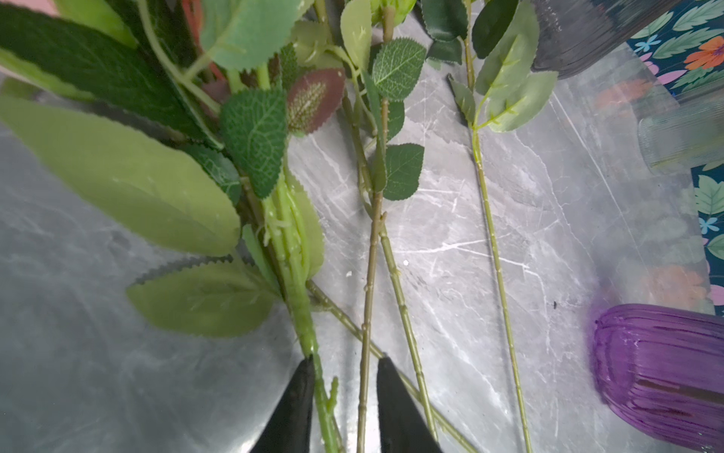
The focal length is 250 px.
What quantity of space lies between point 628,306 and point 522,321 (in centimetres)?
13.4

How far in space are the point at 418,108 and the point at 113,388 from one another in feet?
0.684

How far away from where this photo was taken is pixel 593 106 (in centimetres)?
32.2

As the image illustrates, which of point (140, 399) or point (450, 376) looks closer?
point (140, 399)

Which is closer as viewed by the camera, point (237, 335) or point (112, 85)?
point (112, 85)

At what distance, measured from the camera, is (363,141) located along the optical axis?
148mm

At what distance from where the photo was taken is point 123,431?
0.295 feet

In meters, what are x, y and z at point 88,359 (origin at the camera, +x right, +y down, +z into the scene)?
(-0.091, 0.043, 0.088)

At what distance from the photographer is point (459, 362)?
16.5 cm

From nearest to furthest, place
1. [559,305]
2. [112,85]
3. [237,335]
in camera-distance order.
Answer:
1. [112,85]
2. [237,335]
3. [559,305]

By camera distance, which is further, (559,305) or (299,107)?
(559,305)

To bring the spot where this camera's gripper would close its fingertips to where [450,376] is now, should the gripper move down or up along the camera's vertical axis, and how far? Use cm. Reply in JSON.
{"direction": "down", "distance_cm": 3.6}

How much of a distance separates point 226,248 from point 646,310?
0.349m

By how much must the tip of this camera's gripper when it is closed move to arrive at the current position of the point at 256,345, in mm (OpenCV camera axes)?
(-40, -3, 18)

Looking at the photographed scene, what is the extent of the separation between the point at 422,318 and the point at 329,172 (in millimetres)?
100

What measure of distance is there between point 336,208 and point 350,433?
0.107m

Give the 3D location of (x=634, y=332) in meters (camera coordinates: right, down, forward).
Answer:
(0.251, 0.083, 0.221)

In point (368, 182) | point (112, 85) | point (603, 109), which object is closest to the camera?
point (112, 85)

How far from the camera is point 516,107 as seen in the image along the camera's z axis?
175mm

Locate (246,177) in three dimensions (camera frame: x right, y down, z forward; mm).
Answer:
(-37, -18, 93)

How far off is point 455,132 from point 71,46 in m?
0.203

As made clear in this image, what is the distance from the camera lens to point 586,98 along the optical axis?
0.315m

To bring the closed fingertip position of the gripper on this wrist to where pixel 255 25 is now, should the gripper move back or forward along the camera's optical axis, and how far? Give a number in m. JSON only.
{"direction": "back", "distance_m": 0.023}

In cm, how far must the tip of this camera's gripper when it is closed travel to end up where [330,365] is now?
3.5

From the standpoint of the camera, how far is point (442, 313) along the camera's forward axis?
0.538 feet

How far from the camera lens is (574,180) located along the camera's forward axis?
27.1cm

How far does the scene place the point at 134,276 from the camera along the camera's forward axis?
9.7cm
